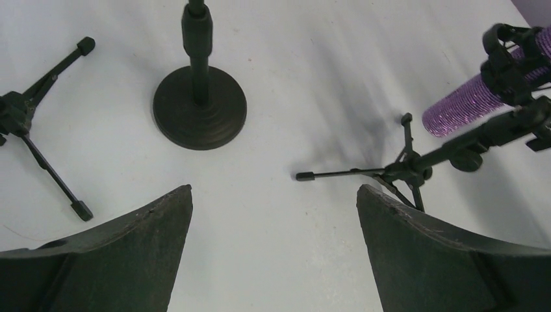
**Question:** How far ahead of your fingertips is the round-base stand seen at (201, 127), counting only the way the gripper faces?
A: 0.15 meters
B: 0.28 meters
C: 0.51 meters
D: 0.08 meters
**Answer:** A

**Question:** I'm aiming for the round-base stand seen at (201, 127): left or right from here?
A: left
B: right
**Answer:** A

**Question:** Based on this wrist cam shot, is the purple microphone left of where the TCP is now?
A: No
B: Yes
**Answer:** A

**Question:** Please report the distance between the fingertips and the shock-mount stand seen at (17, 104).
A: 0.28 meters
B: 0.03 meters
C: 0.13 meters
D: 0.06 meters
**Answer:** A

**Question:** find the forward offset of the purple microphone from the fingertips along the gripper's pointing direction
A: 0.13 meters
B: 0.07 meters
C: 0.24 meters
D: 0.04 meters
**Answer:** A

